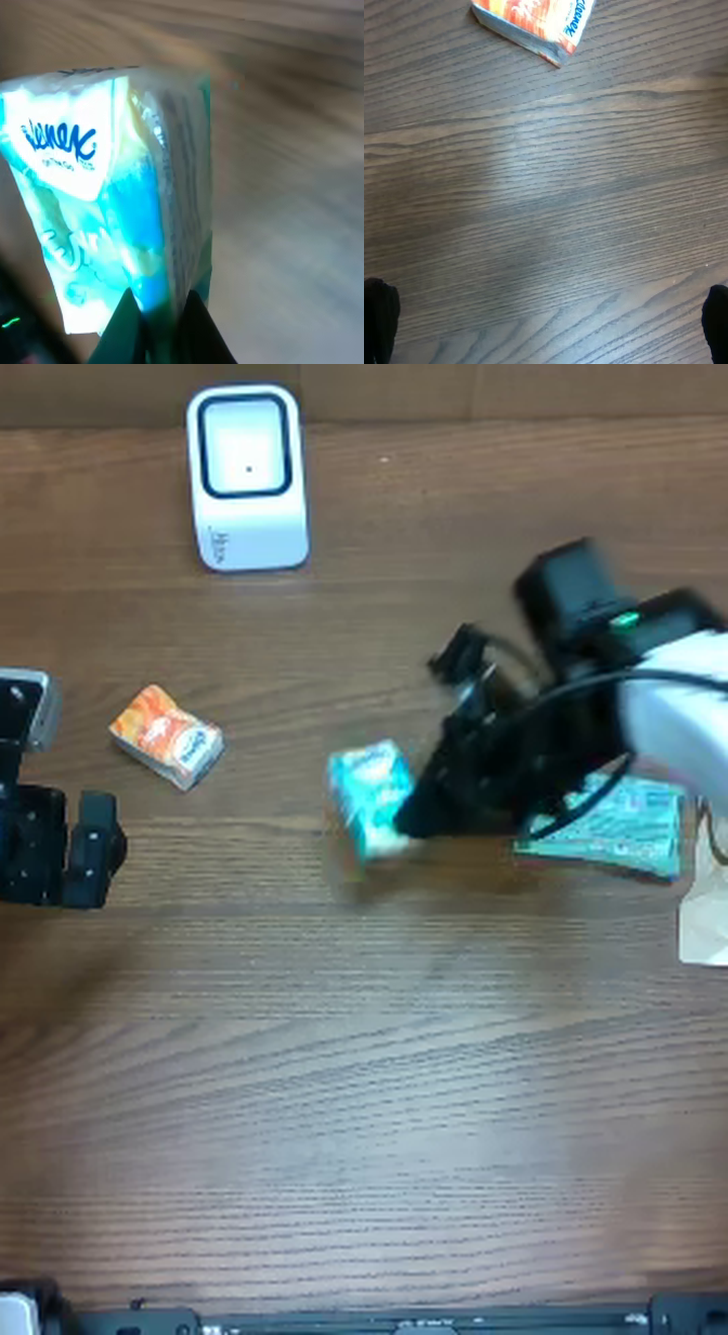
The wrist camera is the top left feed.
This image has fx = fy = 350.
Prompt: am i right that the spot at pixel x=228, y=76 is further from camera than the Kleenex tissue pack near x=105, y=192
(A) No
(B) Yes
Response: (B)

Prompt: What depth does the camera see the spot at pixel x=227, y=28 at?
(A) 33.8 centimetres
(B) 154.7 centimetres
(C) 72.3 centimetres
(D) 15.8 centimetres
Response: (D)

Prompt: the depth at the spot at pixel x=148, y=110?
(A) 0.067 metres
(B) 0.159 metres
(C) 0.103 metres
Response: (A)

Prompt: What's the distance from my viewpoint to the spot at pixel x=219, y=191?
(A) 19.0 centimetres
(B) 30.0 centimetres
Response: (A)

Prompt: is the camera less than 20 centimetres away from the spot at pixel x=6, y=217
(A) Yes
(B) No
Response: (B)

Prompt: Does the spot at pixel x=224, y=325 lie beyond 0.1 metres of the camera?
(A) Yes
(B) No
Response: (A)

